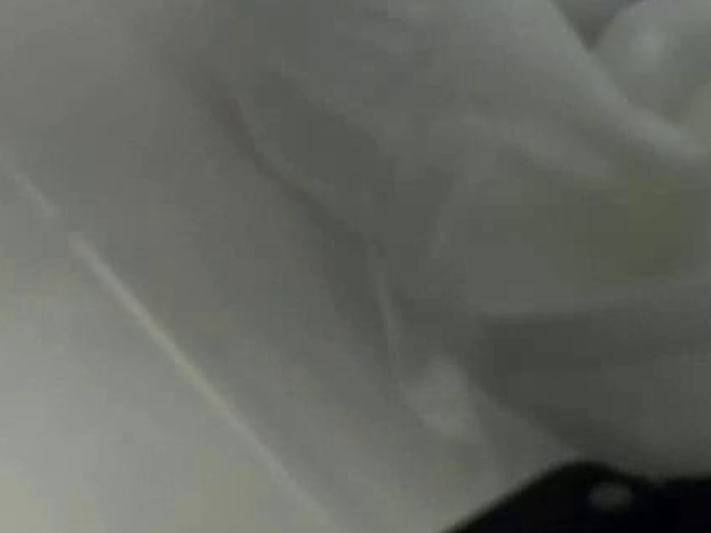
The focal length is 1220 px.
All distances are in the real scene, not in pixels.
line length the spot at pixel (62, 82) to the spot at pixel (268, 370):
2.3 inches.
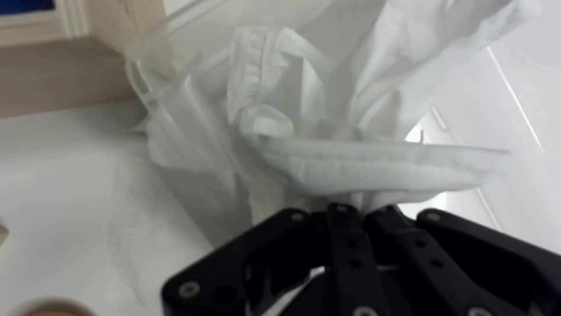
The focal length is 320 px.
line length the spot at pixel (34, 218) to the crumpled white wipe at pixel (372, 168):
9.6 inches.
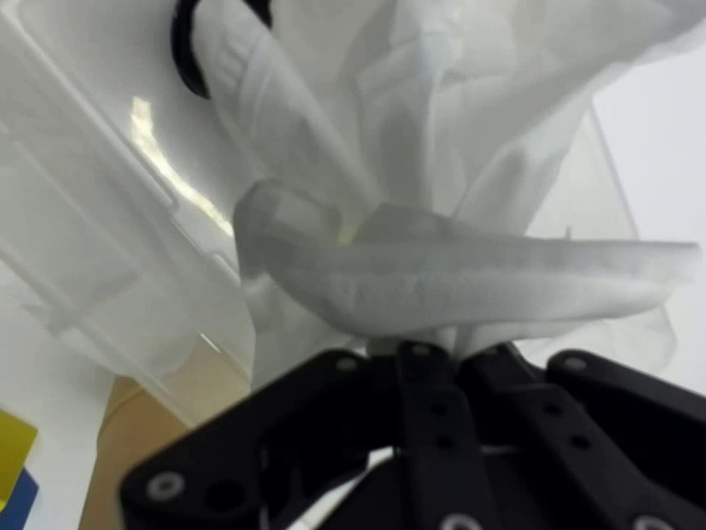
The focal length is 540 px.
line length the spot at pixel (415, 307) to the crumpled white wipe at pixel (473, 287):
0.5 inches.
